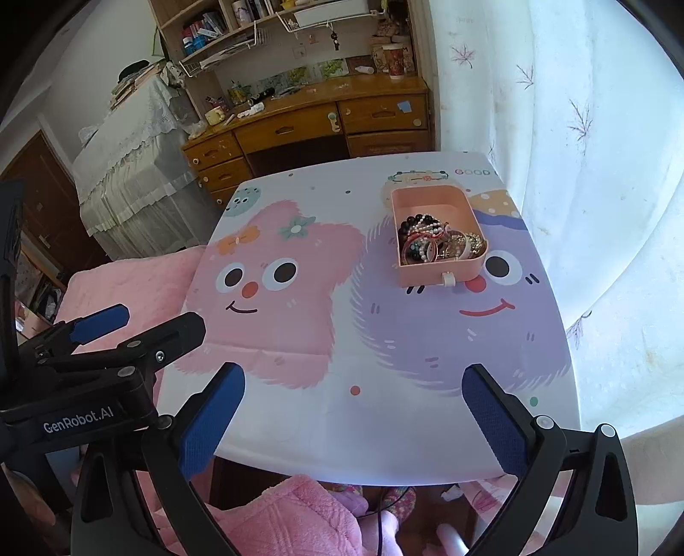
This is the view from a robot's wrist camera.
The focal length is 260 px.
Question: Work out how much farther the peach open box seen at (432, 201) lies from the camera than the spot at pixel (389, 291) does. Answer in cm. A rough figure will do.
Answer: 7

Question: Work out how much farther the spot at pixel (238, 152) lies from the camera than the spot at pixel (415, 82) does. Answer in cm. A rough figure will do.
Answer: 27

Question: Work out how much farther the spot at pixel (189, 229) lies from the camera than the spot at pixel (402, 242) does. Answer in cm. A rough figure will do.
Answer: 95

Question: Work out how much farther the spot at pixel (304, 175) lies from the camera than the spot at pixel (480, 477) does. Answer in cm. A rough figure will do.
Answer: 39

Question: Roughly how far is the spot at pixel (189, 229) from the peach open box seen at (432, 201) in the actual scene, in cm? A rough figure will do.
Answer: 149

